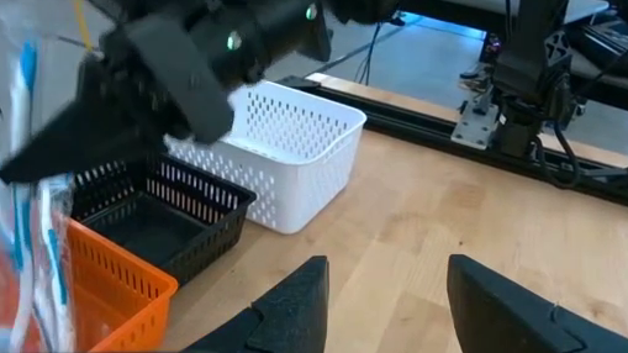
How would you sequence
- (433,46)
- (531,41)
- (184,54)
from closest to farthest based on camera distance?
(184,54)
(531,41)
(433,46)

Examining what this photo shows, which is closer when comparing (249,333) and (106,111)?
(249,333)

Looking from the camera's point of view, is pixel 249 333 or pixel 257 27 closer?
pixel 249 333

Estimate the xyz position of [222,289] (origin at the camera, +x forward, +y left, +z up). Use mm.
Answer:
(324, 73, -91)

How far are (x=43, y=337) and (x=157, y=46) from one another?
0.667 feet

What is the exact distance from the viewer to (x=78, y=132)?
212 mm

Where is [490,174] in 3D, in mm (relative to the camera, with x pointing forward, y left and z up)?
(518, -237, 3)

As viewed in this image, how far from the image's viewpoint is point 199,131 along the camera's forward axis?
0.581 feet

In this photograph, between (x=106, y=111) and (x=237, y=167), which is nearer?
(x=106, y=111)

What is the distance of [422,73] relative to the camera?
11.686 ft

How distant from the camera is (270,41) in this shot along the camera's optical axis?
24.6cm

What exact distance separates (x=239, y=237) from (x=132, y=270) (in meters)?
0.122

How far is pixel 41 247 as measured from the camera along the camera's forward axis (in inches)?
10.95

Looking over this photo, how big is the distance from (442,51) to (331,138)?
4274 mm

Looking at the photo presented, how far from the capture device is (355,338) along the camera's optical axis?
0.291 metres

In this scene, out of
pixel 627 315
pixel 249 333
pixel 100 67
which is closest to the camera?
pixel 249 333

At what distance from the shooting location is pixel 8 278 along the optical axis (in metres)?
0.284

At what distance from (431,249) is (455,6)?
0.763m

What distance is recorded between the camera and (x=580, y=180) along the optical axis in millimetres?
491

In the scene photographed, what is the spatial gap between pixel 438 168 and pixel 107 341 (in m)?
0.422

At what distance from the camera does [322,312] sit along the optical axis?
90 mm

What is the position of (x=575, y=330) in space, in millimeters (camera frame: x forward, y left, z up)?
(60, -43, -25)

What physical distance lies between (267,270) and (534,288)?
244 mm
